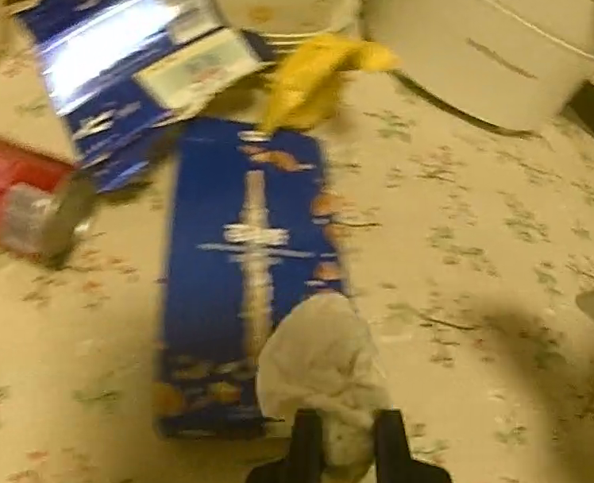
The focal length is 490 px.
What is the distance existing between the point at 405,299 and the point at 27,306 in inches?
8.00

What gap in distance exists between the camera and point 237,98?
1.099 ft

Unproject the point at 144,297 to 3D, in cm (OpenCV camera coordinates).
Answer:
(-7.5, 2.6, 23.1)

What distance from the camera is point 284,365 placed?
134mm

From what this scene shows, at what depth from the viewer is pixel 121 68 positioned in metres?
0.286

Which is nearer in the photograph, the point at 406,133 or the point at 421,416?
the point at 421,416

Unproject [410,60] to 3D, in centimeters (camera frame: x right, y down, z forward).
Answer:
(9.2, -15.7, 39.1)

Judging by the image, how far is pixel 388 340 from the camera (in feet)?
0.832

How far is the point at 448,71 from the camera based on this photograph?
375 millimetres

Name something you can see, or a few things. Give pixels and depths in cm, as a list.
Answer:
- red can (2, 195): 19.2 cm
- banana peel (316, 75): 27.1 cm
- torn blue carton (130, 36): 28.6 cm
- white pot (494, 20): 32.5 cm
- crumpled white tissue (316, 362): 12.9 cm
- long blue box (249, 267): 22.8 cm

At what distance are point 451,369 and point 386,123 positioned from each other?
19.9 cm

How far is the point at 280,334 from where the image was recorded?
138 mm

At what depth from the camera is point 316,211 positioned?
262mm

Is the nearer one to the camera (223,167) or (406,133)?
(223,167)

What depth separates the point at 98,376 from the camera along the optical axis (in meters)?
0.201

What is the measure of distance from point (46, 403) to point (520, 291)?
0.287 metres

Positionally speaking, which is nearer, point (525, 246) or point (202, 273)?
point (202, 273)

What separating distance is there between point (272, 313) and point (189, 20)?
0.680 feet
